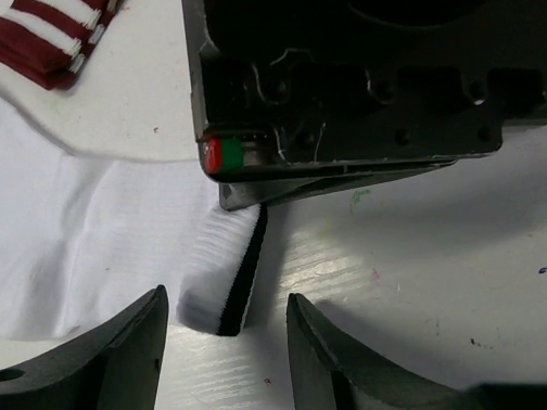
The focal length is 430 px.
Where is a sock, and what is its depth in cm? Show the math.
Pixel: (77, 233)
Edge pixels: (21, 339), (88, 155)
Span in the image = sqrt((88 - 21)^2 + (339 - 155)^2) = 196 px
Actual span: about 9.6 cm
Depth = focal length * actual span / span in the image = 430 * 9.6 / 196 = 21.1 cm
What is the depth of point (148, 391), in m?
0.120
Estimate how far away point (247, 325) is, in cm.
17.2
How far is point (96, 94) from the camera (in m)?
0.224
